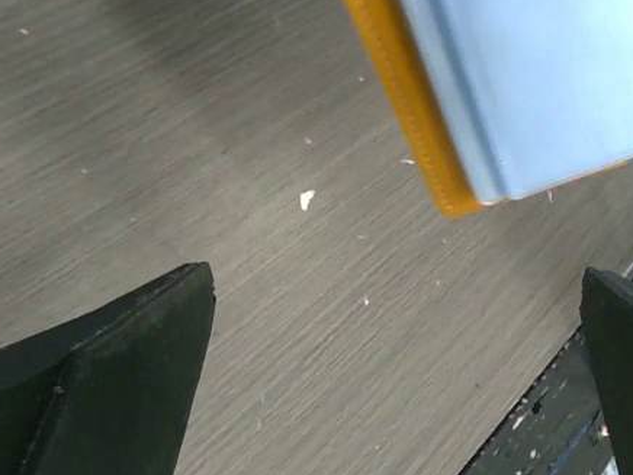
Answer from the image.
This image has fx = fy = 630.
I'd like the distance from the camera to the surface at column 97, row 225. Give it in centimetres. Seen from the camera, the surface at column 97, row 225 lies at a depth of 25.4 centimeters.
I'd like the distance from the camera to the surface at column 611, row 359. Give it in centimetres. Seen from the camera, the surface at column 611, row 359 lies at a depth of 12.1 centimeters.
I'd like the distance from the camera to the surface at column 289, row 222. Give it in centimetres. Seen from the camera, the surface at column 289, row 222 lies at a depth of 29.8 centimeters.
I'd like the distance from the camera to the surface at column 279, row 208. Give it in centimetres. Seen from the camera, the surface at column 279, row 208 lies at a depth of 29.4 centimeters.
